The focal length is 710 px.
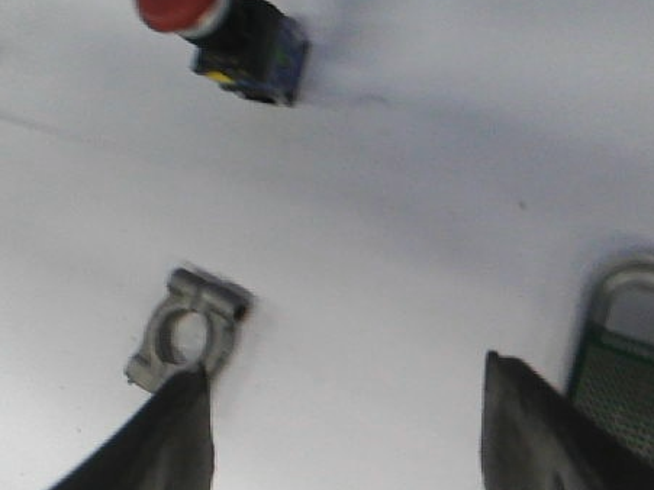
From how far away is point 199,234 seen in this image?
0.330 metres

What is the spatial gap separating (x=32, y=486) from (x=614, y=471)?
0.318 metres

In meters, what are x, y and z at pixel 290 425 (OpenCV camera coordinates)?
(-0.014, 0.072, 0.289)

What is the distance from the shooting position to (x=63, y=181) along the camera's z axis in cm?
37.6

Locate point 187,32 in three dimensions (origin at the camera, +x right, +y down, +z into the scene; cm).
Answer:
(-5.3, -8.1, 27.2)

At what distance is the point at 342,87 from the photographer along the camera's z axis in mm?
315

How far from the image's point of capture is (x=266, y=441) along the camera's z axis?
29.2cm

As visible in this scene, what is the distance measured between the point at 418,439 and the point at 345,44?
0.565 feet

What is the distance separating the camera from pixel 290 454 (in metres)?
0.286

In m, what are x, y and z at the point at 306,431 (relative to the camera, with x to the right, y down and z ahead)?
(-0.008, 0.074, 0.286)

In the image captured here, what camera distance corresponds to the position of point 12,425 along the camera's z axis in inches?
13.81

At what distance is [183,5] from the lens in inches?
10.35

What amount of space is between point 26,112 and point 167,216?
12.6 centimetres

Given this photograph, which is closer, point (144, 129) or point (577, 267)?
point (577, 267)

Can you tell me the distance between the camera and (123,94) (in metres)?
0.372

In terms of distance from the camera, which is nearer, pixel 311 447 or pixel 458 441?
pixel 458 441

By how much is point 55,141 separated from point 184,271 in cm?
12.7

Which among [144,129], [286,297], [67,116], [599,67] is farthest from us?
[67,116]

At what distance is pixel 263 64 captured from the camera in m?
0.298

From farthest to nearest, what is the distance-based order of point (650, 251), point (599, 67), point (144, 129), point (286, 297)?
point (144, 129)
point (286, 297)
point (599, 67)
point (650, 251)

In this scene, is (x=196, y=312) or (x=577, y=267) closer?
(x=577, y=267)

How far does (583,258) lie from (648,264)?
2.2cm

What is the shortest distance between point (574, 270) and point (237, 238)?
145 mm
